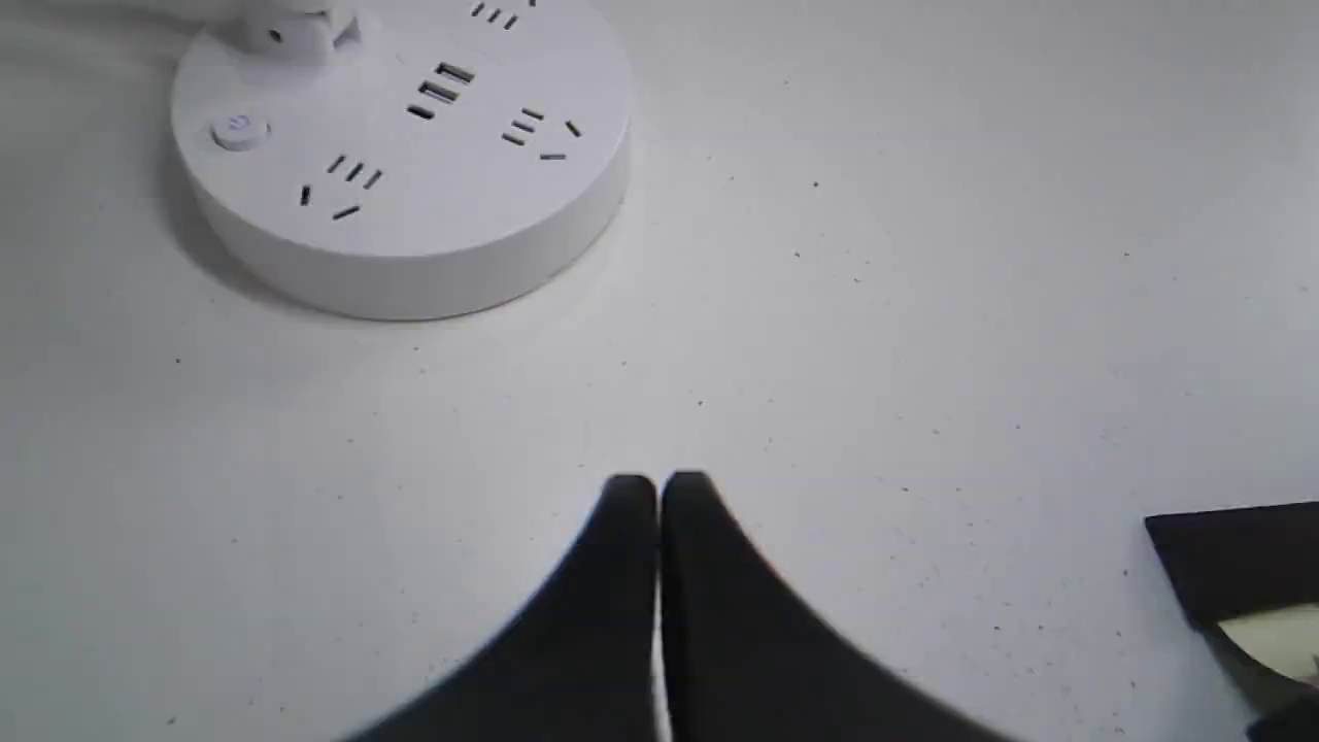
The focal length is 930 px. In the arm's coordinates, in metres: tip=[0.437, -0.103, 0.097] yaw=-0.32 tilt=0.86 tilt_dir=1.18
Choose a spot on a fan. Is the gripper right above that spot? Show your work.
Fan: pixel (1236, 566)
Where the gripper would land: (608, 682)
Offset right in the picture ≈ 0.178 m
Offset up in the picture ≈ 0.034 m
Picture right, in the arm's axes = (cos(yaw), sin(yaw)) = (cos(-0.32), sin(-0.32)) = (0.949, -0.315)
Picture up, in the arm's axes = (-sin(yaw), cos(yaw)) = (0.315, 0.949)
Move = offset right × picture right + offset up × picture up = 0.178 × (0.949, -0.315) + 0.034 × (0.315, 0.949) = (0.180, -0.024) m
Target = tip + move = (0.437, -0.103) + (0.180, -0.024) = (0.617, -0.127) m
Length of the move = √(0.180² + (-0.024)²) = 0.182 m
Lined up (within 0.02 m)? 0.182 ≥ 0.02, so no
